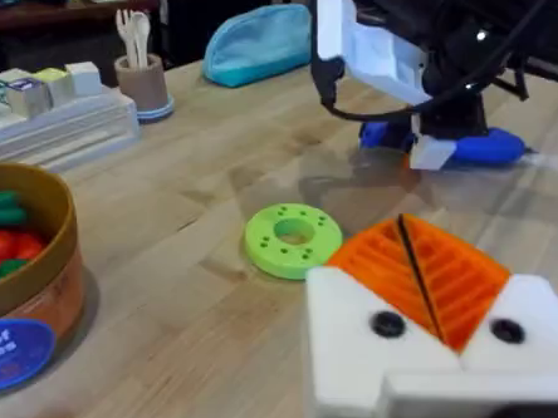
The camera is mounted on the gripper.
Q1. What's the distance to pixel [404, 200] from the camera position? Tell me briefly.
A1. 0.497 metres or so.

Q2. In this picture, how far from the camera is pixel [174, 206]? Tell me briefly.
A2. Around 0.463 metres.

Q3. Report the depth value at pixel [460, 210]. Tell me briefly.
A3. 0.488 metres or so.

Q4. So how far away from us is pixel [97, 98] in this picture? Answer in a sentence.
A4. The depth is 0.529 metres.

